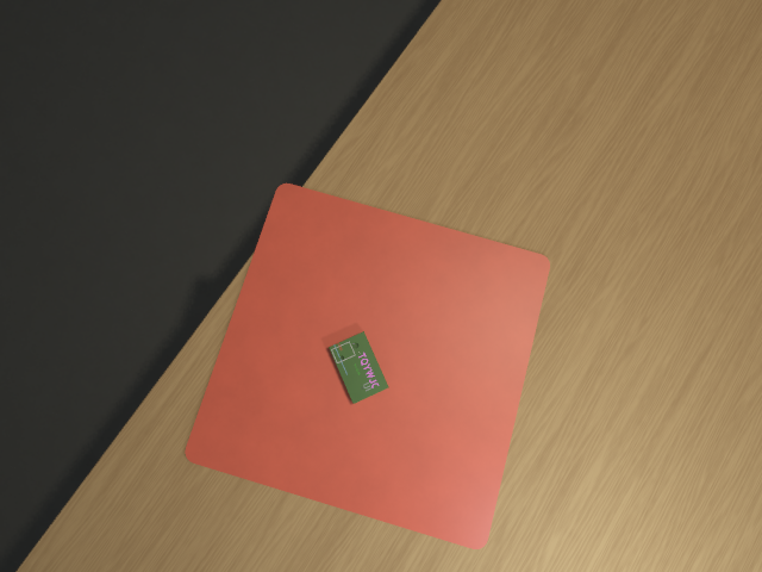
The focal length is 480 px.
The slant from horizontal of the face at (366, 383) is 0°.
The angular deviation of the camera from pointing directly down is 11°.
